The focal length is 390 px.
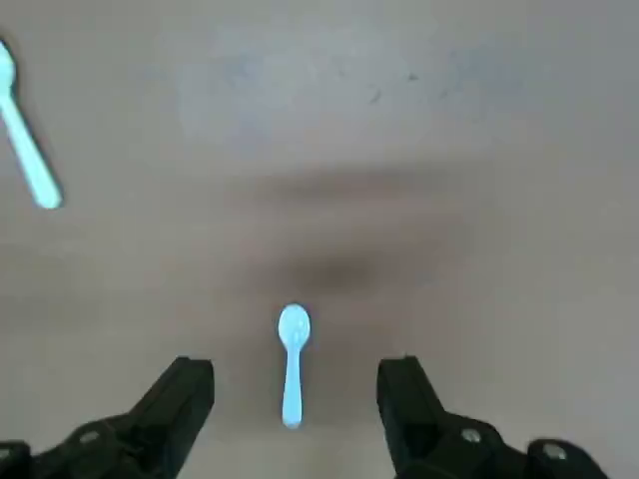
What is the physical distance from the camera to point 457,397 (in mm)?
435

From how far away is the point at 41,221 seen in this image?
374 mm

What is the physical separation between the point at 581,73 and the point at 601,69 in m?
0.017

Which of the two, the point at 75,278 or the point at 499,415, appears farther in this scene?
the point at 499,415

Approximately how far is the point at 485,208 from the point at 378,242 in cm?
10.7

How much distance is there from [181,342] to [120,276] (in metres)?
0.093

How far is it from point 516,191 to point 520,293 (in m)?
0.109

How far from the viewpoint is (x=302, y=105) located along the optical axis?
0.342 metres

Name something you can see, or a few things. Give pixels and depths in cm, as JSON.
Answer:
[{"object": "blue spoon", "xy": [293, 364], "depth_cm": 41.9}, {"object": "green spoon", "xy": [27, 150], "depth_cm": 35.2}]

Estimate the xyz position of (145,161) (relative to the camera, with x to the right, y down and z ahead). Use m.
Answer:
(-0.165, -0.077, 0.357)

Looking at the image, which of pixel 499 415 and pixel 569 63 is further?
pixel 499 415

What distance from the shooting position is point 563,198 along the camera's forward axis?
0.367 m

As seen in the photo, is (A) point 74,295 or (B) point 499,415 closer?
(A) point 74,295

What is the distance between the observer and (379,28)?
324 mm

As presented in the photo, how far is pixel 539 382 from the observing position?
0.430m

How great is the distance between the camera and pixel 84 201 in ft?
1.207

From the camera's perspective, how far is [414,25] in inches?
12.73

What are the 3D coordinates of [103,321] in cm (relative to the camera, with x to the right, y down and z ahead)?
(-23.2, 8.3, 40.6)
